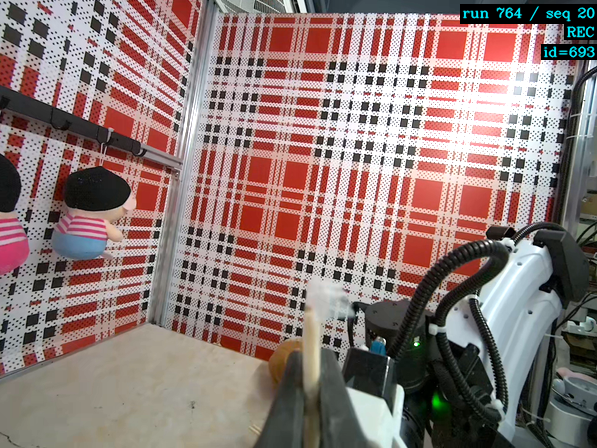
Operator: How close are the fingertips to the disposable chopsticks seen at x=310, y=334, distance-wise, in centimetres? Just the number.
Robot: 3.0
